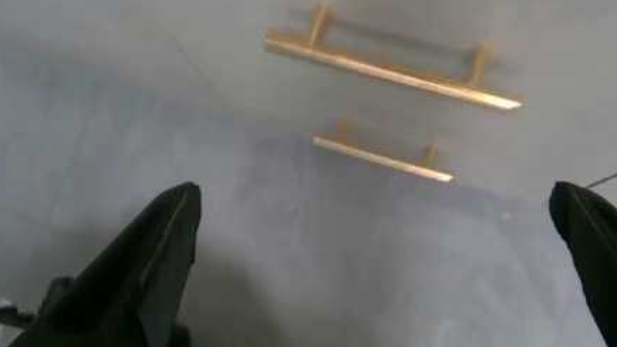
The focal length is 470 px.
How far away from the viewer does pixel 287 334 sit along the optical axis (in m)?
0.653

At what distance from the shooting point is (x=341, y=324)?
2.110 ft

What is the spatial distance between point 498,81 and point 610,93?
5.5cm

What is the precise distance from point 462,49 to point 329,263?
0.473 m

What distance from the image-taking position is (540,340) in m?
0.599

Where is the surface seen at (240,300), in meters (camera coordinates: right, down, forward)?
(-0.098, 0.186, 0.673)

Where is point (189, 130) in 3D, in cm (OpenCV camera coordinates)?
(-18.4, -6.6, 74.8)

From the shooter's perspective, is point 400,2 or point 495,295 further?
point 495,295

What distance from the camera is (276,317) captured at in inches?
25.96

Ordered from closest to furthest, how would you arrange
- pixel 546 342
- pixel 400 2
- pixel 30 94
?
1. pixel 400 2
2. pixel 546 342
3. pixel 30 94

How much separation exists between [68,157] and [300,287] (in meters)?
0.428

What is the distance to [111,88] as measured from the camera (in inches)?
30.95

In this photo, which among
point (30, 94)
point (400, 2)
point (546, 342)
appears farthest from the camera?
point (30, 94)

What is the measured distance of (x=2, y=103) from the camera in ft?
2.669

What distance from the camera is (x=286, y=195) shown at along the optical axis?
0.696 meters

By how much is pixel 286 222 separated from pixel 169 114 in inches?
10.18

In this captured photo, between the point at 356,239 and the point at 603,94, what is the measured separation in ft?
1.526

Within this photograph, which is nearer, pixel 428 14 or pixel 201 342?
pixel 428 14

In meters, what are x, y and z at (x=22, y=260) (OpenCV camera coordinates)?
(-0.441, 0.137, 0.743)

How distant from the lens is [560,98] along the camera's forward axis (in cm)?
24.6

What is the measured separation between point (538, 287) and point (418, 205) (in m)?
0.200

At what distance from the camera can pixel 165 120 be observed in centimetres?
76.0
